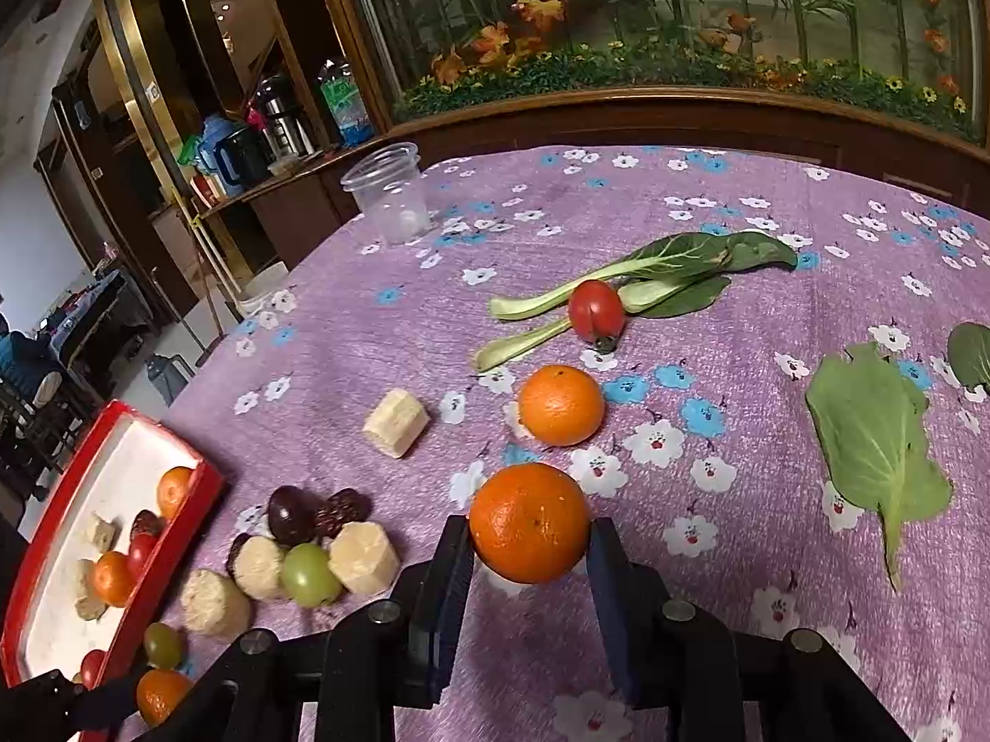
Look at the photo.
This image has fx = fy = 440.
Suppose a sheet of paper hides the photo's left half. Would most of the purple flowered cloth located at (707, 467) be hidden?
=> no
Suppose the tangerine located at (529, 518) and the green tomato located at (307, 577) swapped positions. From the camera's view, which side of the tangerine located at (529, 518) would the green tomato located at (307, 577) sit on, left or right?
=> right
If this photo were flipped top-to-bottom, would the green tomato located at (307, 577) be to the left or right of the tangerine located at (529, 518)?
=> left
